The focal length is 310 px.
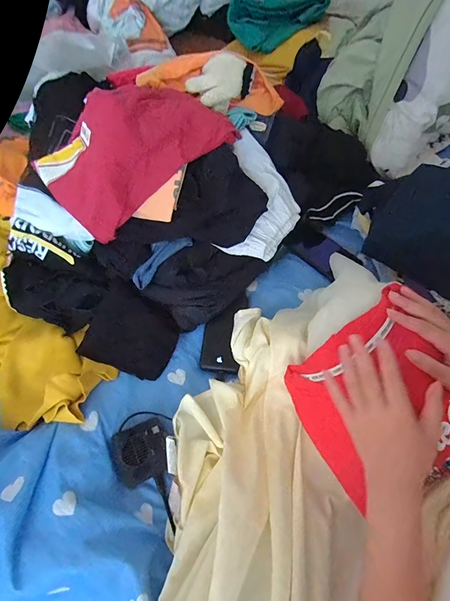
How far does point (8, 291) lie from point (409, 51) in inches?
36.02

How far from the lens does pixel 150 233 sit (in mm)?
575

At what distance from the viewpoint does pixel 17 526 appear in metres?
0.40

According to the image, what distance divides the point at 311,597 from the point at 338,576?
4.2cm

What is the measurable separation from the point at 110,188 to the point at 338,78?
58.1cm

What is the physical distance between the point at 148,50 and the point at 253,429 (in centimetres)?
102.9

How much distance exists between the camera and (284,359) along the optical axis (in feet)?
1.68

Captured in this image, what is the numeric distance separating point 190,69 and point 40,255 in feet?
1.54

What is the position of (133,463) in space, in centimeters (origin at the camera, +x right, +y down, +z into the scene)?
(-13.2, 23.5, 45.2)

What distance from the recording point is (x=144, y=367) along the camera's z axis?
55.3 centimetres

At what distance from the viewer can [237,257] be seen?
57.9 centimetres

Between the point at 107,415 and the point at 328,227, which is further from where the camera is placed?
the point at 328,227

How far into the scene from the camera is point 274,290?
63.5cm

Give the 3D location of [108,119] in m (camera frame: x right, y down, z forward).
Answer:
(-0.190, -0.293, 0.508)

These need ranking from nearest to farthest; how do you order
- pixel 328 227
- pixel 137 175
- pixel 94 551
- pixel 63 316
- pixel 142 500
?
pixel 94 551 < pixel 142 500 < pixel 137 175 < pixel 63 316 < pixel 328 227

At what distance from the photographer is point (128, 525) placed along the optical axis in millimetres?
431

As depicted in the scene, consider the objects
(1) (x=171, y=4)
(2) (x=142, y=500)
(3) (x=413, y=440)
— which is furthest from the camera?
(1) (x=171, y=4)

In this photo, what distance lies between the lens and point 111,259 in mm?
598

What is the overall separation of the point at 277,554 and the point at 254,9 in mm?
1293

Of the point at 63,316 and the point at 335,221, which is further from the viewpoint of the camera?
the point at 335,221

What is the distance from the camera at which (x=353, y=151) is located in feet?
2.28

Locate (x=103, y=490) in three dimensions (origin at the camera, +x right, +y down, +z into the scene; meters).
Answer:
(-0.169, 0.264, 0.436)

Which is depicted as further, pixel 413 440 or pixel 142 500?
pixel 142 500
